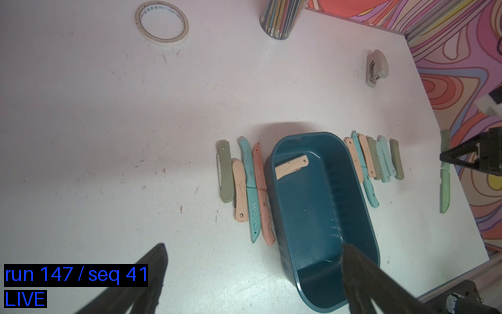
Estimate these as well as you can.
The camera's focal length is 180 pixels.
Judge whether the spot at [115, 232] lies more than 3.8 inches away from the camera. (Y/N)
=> Y
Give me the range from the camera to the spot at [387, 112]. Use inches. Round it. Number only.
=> 19
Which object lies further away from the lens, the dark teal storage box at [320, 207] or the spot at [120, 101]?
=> dark teal storage box at [320, 207]
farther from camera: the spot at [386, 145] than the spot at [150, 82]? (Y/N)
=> Y
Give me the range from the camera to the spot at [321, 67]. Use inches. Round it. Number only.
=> 18
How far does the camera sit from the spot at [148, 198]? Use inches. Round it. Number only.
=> 10
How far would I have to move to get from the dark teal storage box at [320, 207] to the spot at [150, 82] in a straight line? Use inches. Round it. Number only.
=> 15
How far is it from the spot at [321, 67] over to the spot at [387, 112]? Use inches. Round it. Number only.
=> 9
